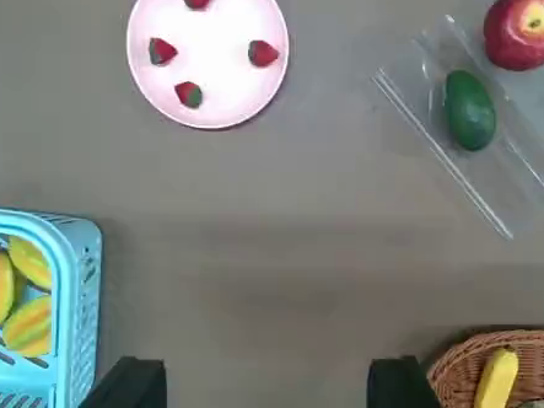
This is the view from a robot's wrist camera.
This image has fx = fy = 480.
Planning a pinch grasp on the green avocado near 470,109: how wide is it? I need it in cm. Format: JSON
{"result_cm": 5.4}

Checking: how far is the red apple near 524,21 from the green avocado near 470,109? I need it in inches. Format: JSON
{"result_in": 4.5}

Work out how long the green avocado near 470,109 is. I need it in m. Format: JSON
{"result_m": 0.091}

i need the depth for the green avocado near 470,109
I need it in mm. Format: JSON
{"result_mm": 549}

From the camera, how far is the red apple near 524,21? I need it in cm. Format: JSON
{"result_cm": 46.0}

